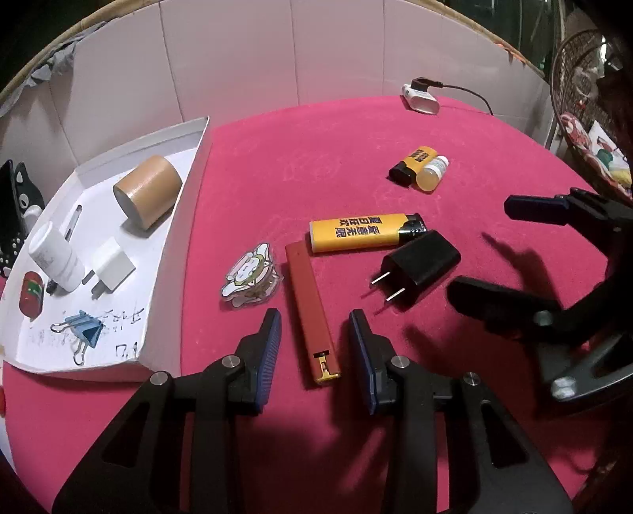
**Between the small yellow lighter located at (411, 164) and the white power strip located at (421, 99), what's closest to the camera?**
the small yellow lighter

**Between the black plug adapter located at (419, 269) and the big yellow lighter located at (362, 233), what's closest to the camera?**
the black plug adapter

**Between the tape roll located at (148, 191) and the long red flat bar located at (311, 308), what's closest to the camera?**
the long red flat bar

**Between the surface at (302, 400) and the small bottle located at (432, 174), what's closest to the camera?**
the surface at (302, 400)

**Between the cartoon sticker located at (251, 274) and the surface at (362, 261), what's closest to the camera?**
the cartoon sticker located at (251, 274)

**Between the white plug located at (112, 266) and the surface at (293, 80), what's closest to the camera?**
the white plug located at (112, 266)

